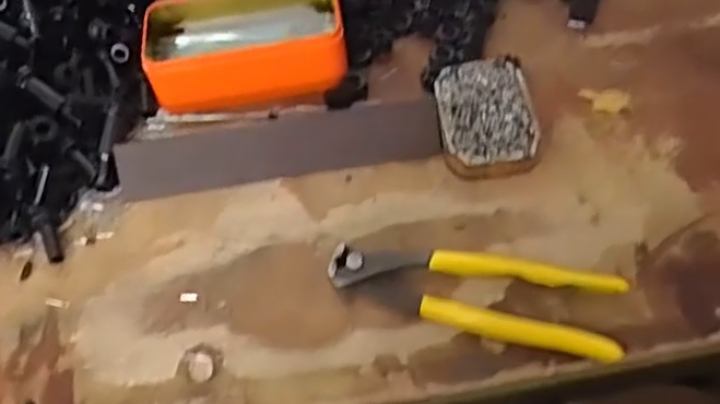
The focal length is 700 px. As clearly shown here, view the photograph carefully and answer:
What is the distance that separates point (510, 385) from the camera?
380mm

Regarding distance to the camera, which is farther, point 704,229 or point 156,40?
point 156,40

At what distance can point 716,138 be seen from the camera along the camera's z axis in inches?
17.82

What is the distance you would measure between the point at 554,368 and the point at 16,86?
1.340ft

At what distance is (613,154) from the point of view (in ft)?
1.499

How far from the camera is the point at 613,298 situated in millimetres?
398

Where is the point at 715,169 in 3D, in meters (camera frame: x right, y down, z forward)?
(0.221, -0.020, 0.439)

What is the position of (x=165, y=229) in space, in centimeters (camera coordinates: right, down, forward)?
(-12.7, 1.8, 45.9)

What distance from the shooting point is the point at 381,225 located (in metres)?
0.445

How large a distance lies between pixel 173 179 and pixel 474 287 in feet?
0.709

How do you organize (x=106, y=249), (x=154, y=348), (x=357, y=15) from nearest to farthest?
(x=154, y=348) → (x=106, y=249) → (x=357, y=15)

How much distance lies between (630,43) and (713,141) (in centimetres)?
10.1

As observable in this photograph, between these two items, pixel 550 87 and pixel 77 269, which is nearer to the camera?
pixel 77 269

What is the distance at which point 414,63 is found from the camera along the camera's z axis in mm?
524

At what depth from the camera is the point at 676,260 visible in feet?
1.340

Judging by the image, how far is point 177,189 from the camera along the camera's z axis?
1.566 feet

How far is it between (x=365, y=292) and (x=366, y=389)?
6.0 centimetres

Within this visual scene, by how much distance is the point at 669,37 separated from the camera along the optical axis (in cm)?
50.7

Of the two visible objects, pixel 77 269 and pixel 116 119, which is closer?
pixel 77 269

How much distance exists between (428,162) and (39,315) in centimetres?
26.4

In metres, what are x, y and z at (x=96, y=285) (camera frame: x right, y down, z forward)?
(-0.165, 0.052, 0.439)

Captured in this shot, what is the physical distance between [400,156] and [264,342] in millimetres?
156

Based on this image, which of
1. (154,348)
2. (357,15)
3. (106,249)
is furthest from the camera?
(357,15)
